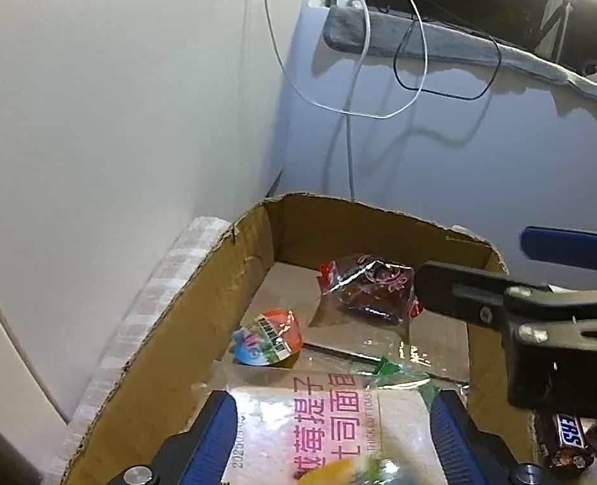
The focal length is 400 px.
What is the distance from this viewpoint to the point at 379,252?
0.28 m

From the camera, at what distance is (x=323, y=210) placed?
0.929ft

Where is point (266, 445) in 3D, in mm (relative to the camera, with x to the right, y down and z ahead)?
(-14, 80, 142)

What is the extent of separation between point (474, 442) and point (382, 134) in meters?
0.67

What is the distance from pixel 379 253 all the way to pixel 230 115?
23.9 cm

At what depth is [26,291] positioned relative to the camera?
0.16 meters

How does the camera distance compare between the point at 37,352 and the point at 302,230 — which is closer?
the point at 37,352

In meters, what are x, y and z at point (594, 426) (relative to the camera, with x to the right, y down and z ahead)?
(0.192, 0.114, 0.181)

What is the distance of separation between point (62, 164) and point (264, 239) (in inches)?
6.02

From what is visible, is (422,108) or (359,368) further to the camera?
(422,108)

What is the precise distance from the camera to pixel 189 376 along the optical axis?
0.19 metres

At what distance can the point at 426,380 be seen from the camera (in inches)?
8.59

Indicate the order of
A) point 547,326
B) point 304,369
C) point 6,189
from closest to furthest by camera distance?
point 547,326 → point 6,189 → point 304,369

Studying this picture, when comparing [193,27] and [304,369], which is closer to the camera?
[304,369]

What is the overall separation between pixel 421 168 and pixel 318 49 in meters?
0.29

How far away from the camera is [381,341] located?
0.807 feet

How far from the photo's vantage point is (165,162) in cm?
29.5

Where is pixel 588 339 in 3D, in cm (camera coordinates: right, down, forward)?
(6.7, 2.0, 7.1)

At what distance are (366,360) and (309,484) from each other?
0.12 meters

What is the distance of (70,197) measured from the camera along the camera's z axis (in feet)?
0.62

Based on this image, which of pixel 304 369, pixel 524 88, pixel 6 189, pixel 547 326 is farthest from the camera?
pixel 524 88

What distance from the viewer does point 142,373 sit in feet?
0.51

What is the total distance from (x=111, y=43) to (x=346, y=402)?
0.23 m
